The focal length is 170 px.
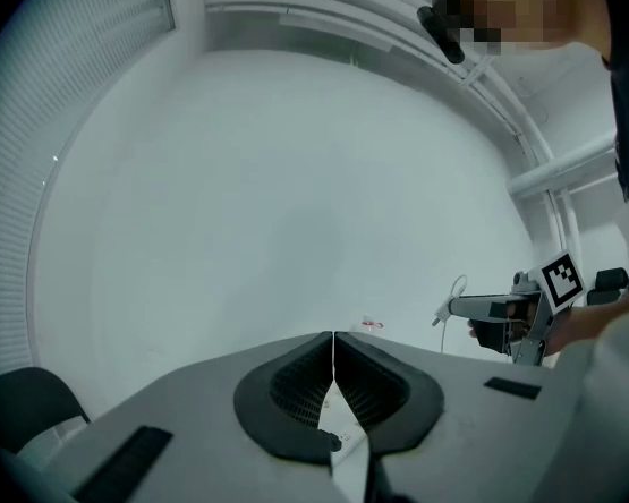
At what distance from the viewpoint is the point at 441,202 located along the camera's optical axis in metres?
0.731

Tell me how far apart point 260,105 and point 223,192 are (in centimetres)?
48.5

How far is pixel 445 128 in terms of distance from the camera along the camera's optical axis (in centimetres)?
92.2

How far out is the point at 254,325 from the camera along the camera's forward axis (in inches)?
19.16

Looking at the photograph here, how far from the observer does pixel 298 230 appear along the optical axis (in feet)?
1.852

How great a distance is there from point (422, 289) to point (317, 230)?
0.484 m

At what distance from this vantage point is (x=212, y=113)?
0.594 metres

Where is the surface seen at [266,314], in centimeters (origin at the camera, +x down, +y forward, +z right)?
(19.0, 49.9, -14.6)

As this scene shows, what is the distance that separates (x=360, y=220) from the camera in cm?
61.4

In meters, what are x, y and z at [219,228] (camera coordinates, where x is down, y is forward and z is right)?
(-0.074, 0.520, -0.308)

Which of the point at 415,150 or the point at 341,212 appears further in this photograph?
the point at 415,150

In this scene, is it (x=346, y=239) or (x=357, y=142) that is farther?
(x=357, y=142)

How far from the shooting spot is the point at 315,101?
70.6cm

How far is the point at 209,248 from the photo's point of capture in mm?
503

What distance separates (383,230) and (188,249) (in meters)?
0.688

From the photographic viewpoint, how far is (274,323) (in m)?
0.498

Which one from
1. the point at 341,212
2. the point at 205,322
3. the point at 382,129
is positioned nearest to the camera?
the point at 205,322

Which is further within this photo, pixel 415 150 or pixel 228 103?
pixel 415 150

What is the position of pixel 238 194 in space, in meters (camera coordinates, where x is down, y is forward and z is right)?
(-0.195, 0.552, -0.263)

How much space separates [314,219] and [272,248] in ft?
0.568

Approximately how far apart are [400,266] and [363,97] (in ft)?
3.280

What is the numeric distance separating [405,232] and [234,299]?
26.53 inches

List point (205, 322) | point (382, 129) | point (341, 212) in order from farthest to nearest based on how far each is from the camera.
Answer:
point (382, 129), point (341, 212), point (205, 322)
